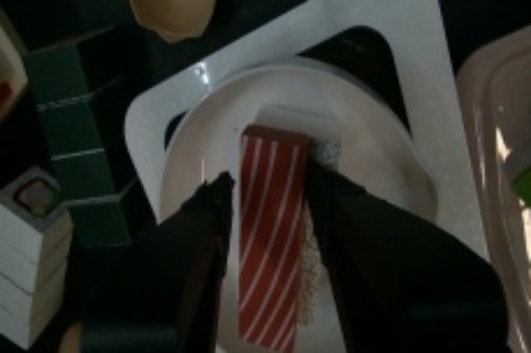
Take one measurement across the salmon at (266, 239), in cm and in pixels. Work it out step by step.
True span ~ 2.5 cm
Edge pixels: (239, 238), (302, 242)
Span in pixels = sqrt((302 - 239)**2 + (242 - 238)**2) = 63 px
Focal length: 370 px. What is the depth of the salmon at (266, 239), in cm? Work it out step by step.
Depth = focal length * true span / span in pixels = 370 * 2.5 / 63 = 14.7 cm
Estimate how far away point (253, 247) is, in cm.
14.4
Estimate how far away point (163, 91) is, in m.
0.172
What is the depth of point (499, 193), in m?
0.180
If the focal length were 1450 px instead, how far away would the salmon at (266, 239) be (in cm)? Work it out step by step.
Depth = focal length * true span / span in pixels = 1450 * 2.5 / 63 = 57.5 cm
